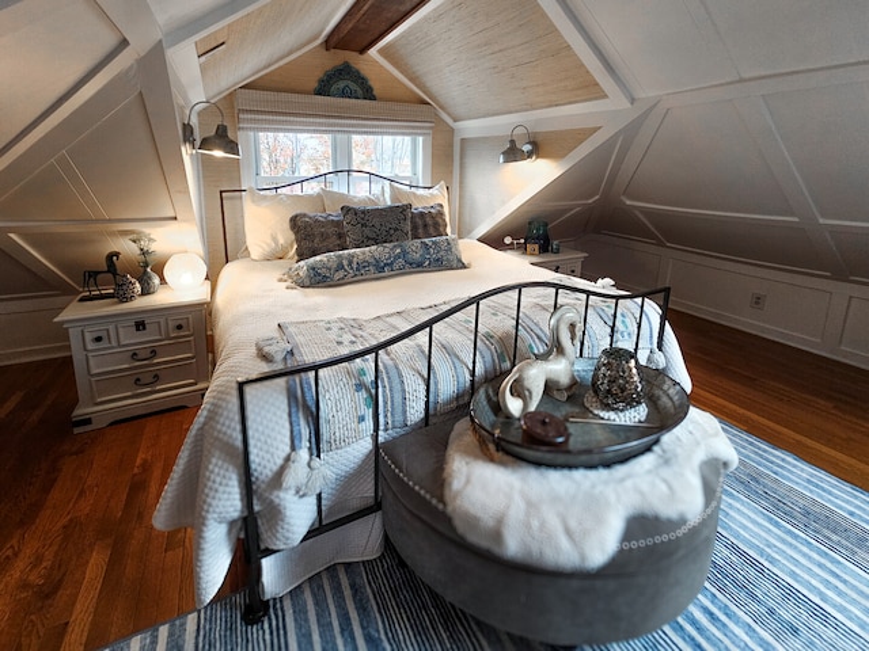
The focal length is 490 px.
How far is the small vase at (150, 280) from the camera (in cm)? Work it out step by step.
Opposite edges: (148, 265), (148, 295)
True size ≈ 16.2 cm
Apparent size = 295 - 265 = 30 px
Depth = focal length × true size / apparent size = 490 × 16.2 / 30 = 264.6 cm
